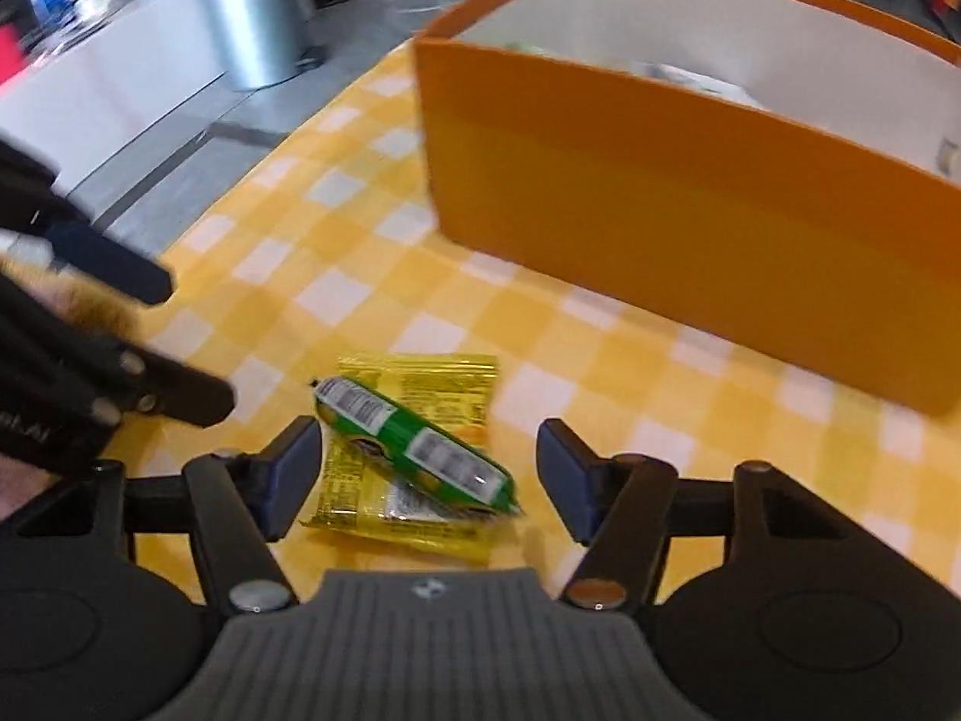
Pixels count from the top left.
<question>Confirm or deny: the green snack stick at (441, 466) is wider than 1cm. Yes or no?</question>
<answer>Yes</answer>
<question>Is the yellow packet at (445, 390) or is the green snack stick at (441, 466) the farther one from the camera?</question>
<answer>The yellow packet.</answer>
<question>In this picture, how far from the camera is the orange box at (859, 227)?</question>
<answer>Around 16.4cm.</answer>
